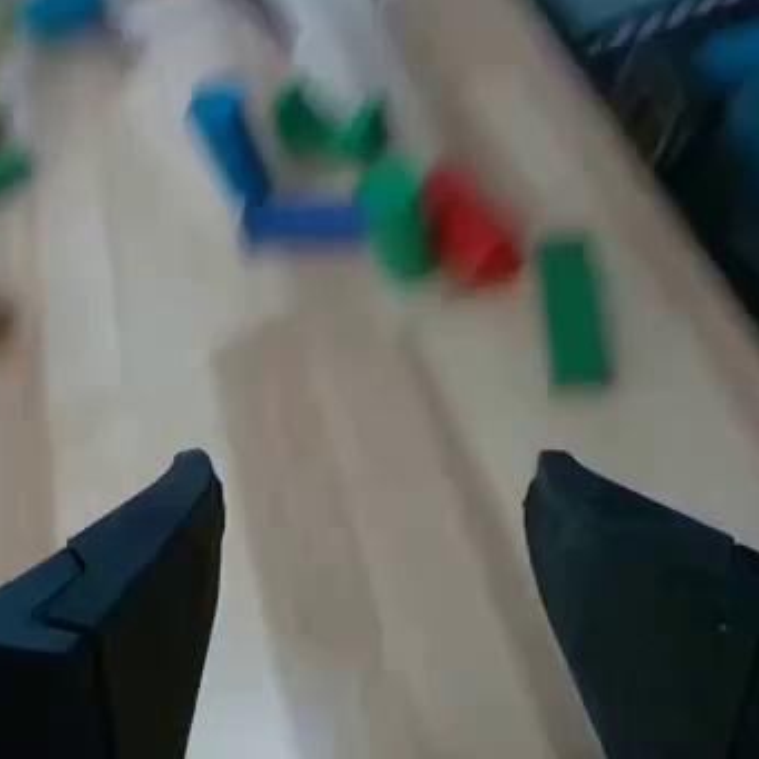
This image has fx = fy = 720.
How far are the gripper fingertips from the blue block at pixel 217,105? The blue block at pixel 217,105 is 0.291 m away.
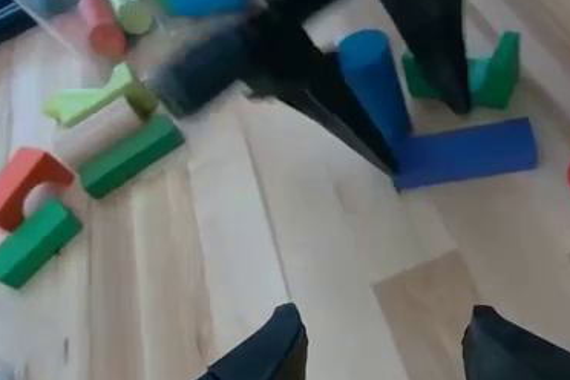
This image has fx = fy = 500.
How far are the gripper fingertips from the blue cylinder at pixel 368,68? The blue cylinder at pixel 368,68 is 0.173 m away.
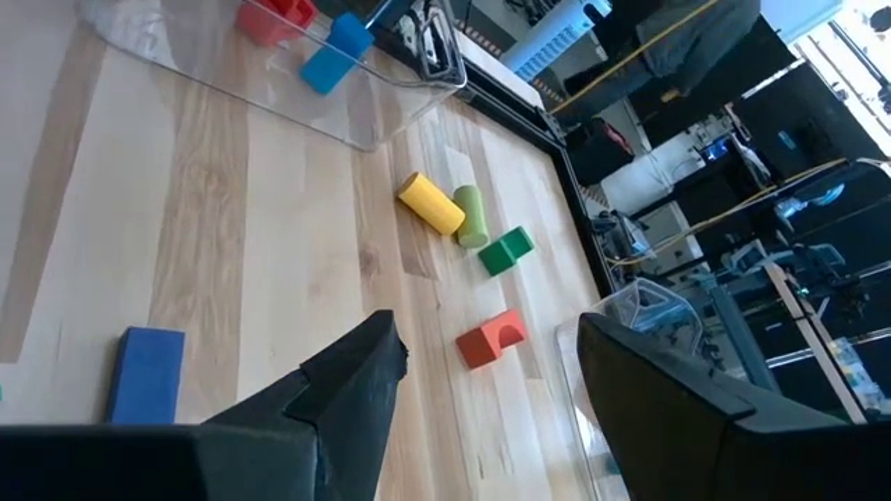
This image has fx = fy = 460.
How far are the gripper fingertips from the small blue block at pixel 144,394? The small blue block at pixel 144,394 is 0.180 m away.
